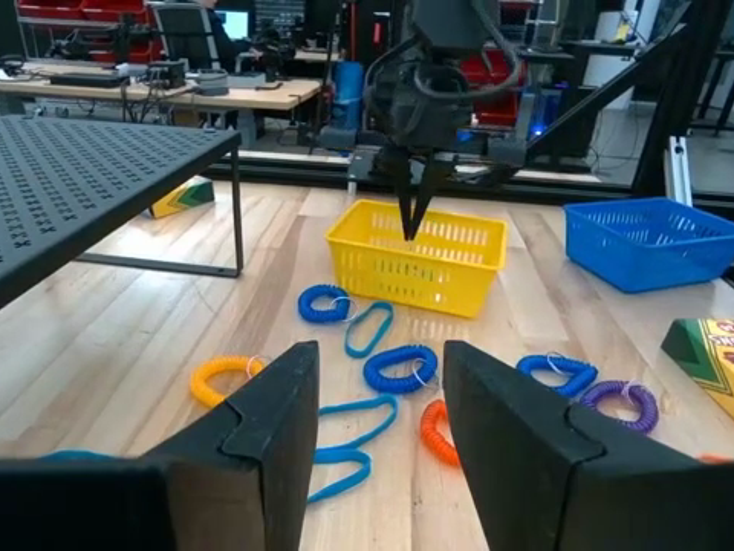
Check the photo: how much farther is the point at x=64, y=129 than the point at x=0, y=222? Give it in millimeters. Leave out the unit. 173
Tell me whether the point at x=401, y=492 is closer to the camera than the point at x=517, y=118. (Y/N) Y
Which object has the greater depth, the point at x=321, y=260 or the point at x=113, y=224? point at x=321, y=260
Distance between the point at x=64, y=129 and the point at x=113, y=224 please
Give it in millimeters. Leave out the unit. 212
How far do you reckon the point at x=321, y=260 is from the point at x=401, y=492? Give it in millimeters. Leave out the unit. 289
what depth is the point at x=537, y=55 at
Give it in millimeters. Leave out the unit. 3541
